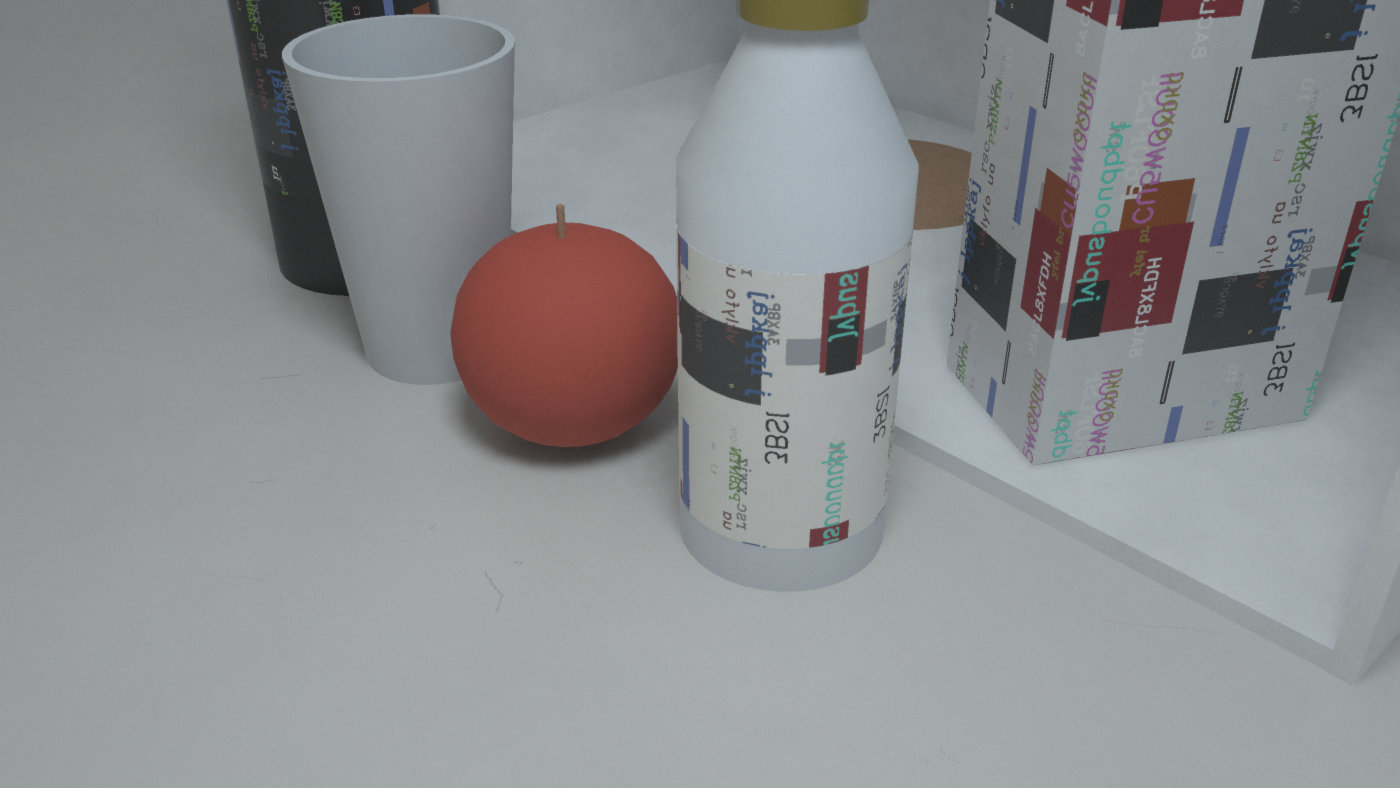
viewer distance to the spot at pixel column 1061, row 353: 362 millimetres
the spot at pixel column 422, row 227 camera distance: 400 millimetres
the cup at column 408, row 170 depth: 387 millimetres
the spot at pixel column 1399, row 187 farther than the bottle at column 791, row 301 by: 194 millimetres
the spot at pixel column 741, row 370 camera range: 311 millimetres
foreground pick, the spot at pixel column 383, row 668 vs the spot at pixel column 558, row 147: the spot at pixel column 383, row 668
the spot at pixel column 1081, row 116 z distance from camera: 329 millimetres
